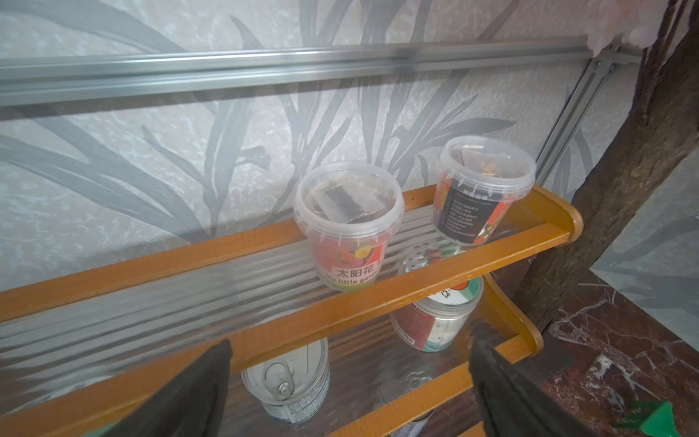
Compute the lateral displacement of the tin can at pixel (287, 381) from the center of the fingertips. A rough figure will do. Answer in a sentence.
The lateral shift required before the jaws line up with the tin can at pixel (287, 381) is 0.05 m left.
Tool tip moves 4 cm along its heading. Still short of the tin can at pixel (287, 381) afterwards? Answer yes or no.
yes
